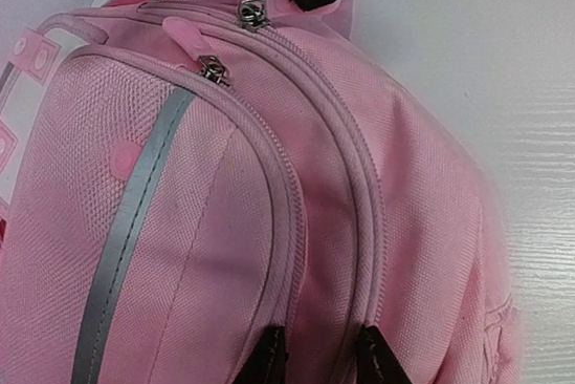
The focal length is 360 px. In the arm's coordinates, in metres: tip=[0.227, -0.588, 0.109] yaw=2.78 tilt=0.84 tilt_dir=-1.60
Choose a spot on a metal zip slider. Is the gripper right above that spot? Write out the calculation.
Metal zip slider: pixel (184, 33)
Spot straight below the gripper: (327, 338)
Offset right in the picture ≈ -0.047 m
Offset up in the picture ≈ 0.102 m
Picture right, in the arm's axes = (cos(yaw), sin(yaw)) = (cos(2.78), sin(2.78)) = (-0.935, 0.354)
Picture up, in the arm's axes = (-sin(yaw), cos(yaw)) = (-0.354, -0.935)
Move = offset right * picture right + offset up * picture up = -0.047 * (-0.935, 0.354) + 0.102 * (-0.354, -0.935) = (0.008, -0.112) m
New position = tip + move = (0.227, -0.588) + (0.008, -0.112) = (0.235, -0.700) m
Length of the move = sqrt(0.008^2 + (-0.112)^2) = 0.112 m
Lined up (within 0.02 m)? 0.112 >= 0.02, so no
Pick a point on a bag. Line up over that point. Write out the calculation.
Bag: pixel (247, 227)
Spot straight below the gripper: (327, 338)
Offset right in the picture ≈ -0.017 m
Offset up in the picture ≈ 0.032 m
Picture right, in the arm's axes = (cos(yaw), sin(yaw)) = (cos(2.78), sin(2.78)) = (-0.935, 0.354)
Picture up, in the arm's axes = (-sin(yaw), cos(yaw)) = (-0.354, -0.935)
Move = offset right * picture right + offset up * picture up = -0.017 * (-0.935, 0.354) + 0.032 * (-0.354, -0.935) = (0.005, -0.036) m
New position = tip + move = (0.227, -0.588) + (0.005, -0.036) = (0.232, -0.624) m
Length of the move = sqrt(0.005^2 + (-0.036)^2) = 0.036 m
Lined up before moving (within 0.02 m)? 0.036 >= 0.02, so no
